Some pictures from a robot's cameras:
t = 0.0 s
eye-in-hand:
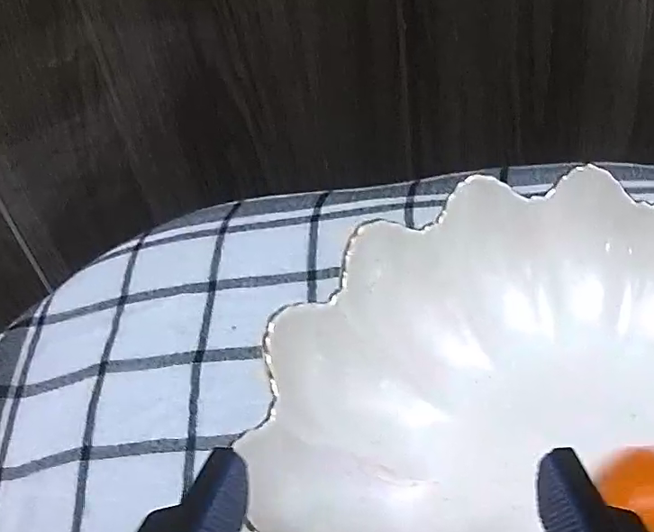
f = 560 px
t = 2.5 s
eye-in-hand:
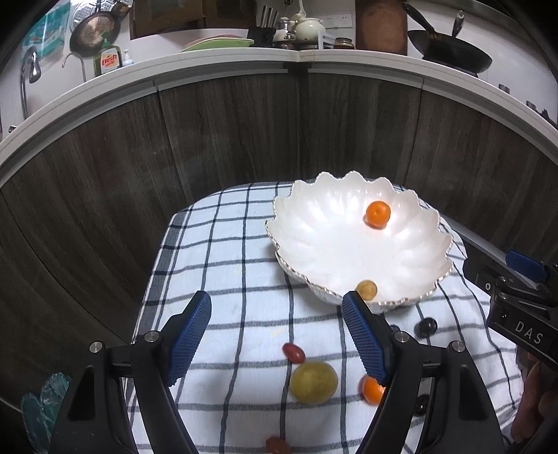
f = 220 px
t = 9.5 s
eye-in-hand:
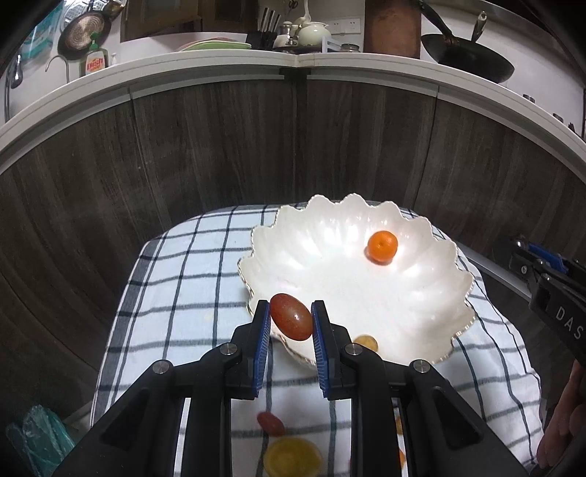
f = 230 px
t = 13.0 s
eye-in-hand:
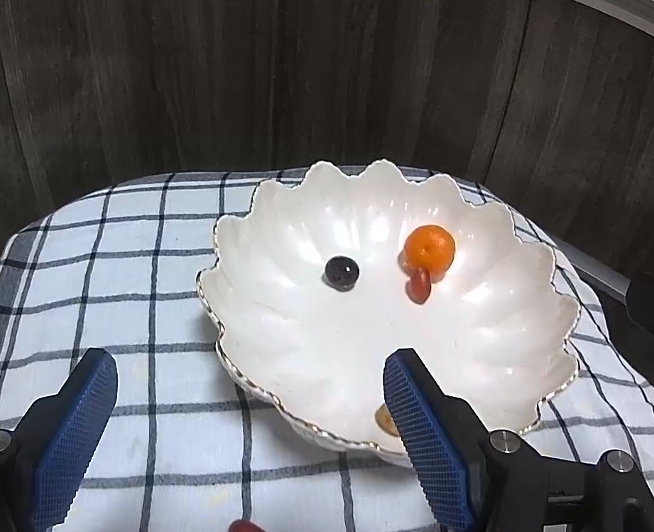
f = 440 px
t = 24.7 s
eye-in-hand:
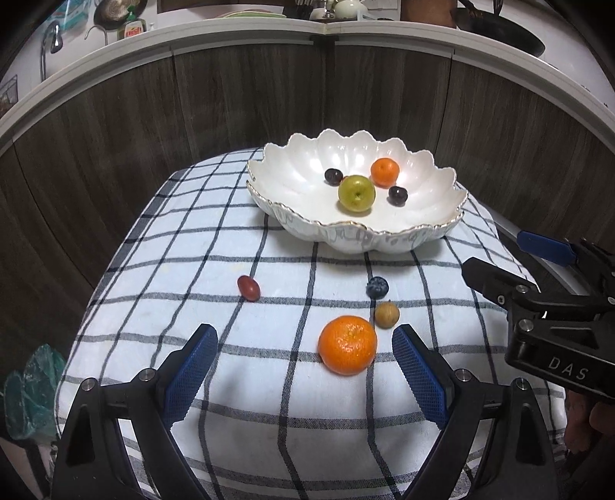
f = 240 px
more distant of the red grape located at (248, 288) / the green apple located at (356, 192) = green apple
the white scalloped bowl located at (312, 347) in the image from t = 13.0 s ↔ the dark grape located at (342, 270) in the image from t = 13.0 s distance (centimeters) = 7.1
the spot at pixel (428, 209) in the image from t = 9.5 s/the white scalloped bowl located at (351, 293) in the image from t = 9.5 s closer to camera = white scalloped bowl located at (351, 293) in the image from t = 9.5 s
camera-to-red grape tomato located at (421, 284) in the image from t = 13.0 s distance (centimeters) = 36.2
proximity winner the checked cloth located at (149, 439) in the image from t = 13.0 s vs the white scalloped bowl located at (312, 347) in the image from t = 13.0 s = checked cloth
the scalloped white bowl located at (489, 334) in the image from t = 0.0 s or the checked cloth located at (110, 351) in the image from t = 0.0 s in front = scalloped white bowl
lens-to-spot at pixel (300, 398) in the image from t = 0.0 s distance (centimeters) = 21.3
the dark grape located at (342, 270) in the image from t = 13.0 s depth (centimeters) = 35.9
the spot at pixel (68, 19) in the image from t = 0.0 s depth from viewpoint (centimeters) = 33.5
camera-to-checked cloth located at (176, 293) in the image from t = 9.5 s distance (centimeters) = 28.0
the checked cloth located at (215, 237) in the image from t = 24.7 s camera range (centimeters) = 27.9
